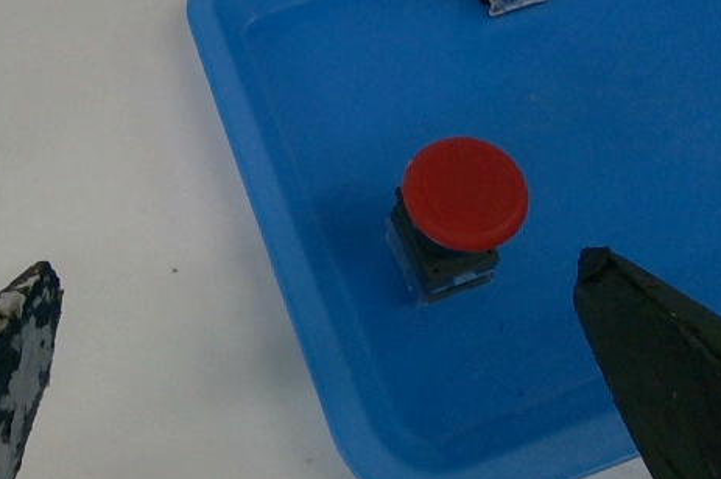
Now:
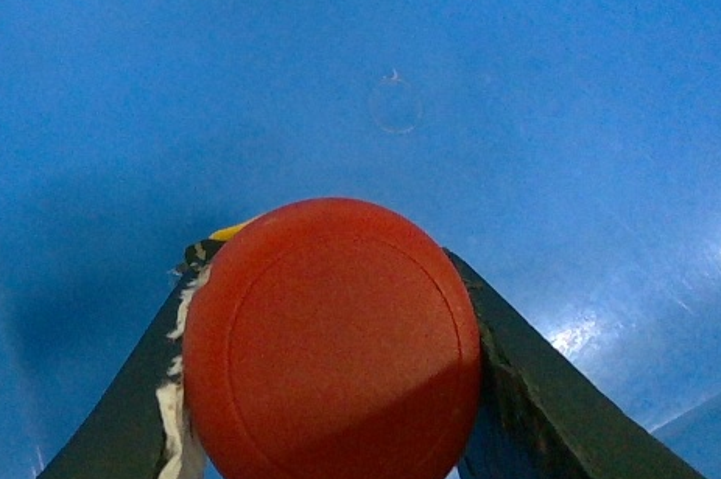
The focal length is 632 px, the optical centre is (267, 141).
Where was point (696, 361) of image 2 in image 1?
out of view
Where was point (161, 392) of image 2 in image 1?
on the gripper
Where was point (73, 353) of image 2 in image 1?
[358, 252]
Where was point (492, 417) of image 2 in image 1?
on the gripper
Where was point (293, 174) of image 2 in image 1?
hidden
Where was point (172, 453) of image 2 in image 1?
on the gripper
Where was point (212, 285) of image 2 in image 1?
on the gripper
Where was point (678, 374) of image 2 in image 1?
out of view
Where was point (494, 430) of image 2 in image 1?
on the gripper
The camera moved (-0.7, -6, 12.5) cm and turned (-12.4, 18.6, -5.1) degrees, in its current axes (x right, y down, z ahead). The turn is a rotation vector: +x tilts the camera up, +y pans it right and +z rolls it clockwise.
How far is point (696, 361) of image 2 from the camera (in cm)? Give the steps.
Match in image 1: out of view, so can't triangulate
Depth ≈ 17.7 cm
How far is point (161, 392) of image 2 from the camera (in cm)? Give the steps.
Match in image 1: it moves with the camera, so can't triangulate
Depth ≈ 6.9 cm
